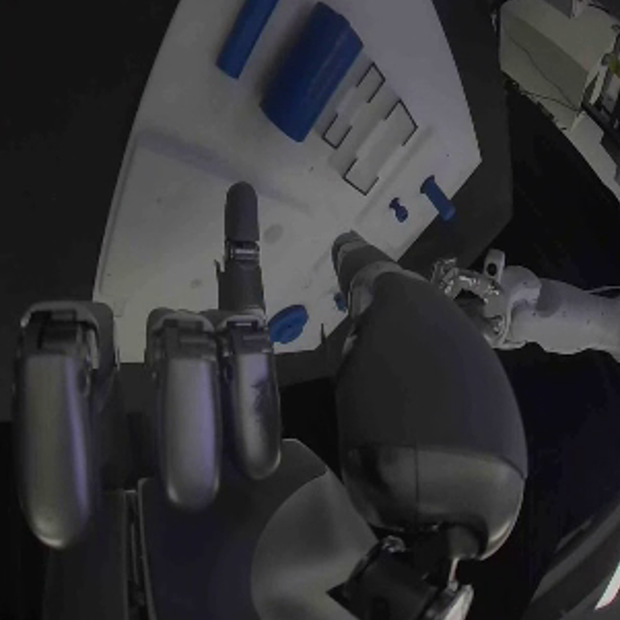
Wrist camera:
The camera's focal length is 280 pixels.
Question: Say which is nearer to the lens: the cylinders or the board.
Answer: the cylinders

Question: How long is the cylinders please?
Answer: 5.9 centimetres

